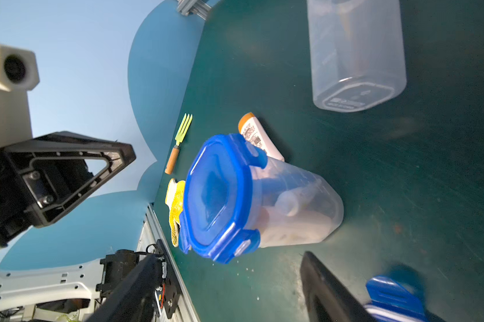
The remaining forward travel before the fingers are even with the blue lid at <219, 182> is 5.6cm.
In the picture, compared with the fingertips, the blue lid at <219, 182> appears higher.
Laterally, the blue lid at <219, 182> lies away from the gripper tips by 0.5cm to the left.
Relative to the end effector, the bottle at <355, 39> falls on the right.
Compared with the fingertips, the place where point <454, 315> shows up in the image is lower.
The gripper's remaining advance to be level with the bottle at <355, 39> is 12.9cm.
